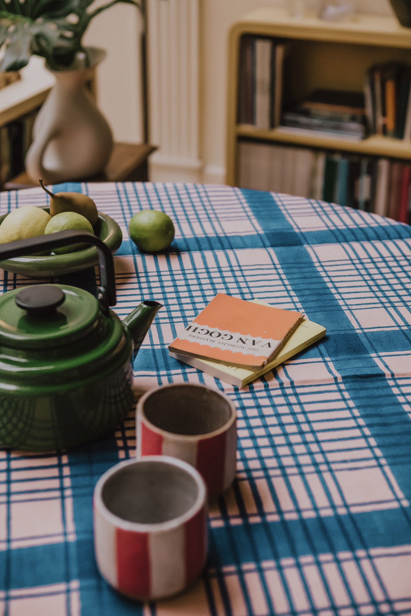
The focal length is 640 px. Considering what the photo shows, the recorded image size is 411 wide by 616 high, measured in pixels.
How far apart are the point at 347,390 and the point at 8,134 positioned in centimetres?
195

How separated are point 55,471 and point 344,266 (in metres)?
0.64

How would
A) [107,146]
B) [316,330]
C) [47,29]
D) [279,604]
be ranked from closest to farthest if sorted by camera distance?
[279,604] < [316,330] < [47,29] < [107,146]

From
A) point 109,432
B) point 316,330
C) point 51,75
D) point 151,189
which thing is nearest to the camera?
point 109,432

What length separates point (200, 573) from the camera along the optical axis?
1.73ft

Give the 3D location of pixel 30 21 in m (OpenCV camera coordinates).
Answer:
(-0.48, -0.80, 1.77)

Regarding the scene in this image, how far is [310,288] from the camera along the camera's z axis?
1.02 meters

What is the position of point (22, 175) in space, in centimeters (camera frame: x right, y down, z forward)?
(-64, -46, 223)

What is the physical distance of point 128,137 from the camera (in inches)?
126

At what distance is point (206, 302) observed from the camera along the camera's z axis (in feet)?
3.18

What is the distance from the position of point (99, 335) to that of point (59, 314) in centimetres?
5

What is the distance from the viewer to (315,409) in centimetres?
75

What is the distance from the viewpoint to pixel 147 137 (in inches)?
106

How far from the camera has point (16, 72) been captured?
2.52 m

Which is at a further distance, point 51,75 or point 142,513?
point 51,75

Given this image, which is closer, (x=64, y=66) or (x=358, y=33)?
(x=64, y=66)

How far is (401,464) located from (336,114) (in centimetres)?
203

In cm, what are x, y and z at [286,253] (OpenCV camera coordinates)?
(14, -10, 114)

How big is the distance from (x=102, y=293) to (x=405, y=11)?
194 cm

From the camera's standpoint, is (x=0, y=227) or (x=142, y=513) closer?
(x=142, y=513)

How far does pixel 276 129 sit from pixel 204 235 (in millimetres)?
1496

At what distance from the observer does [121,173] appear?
7.06ft

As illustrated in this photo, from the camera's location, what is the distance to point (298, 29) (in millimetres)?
2305
